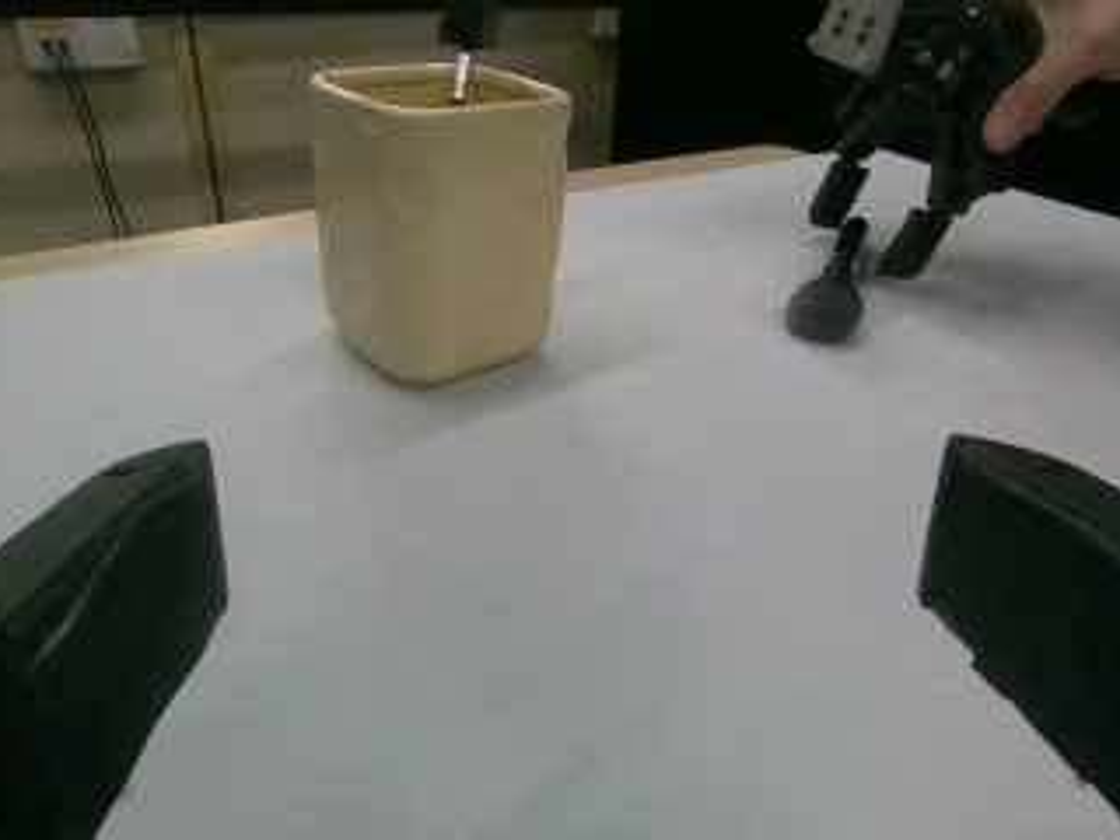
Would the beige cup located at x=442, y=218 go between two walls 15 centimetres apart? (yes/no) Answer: Yes.
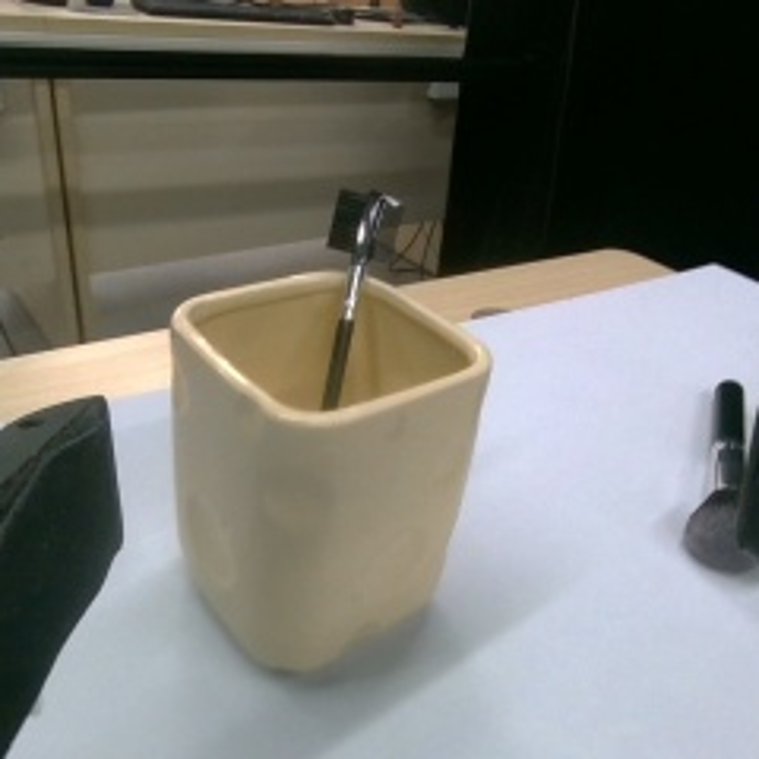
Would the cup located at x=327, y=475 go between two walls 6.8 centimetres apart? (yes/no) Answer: No.
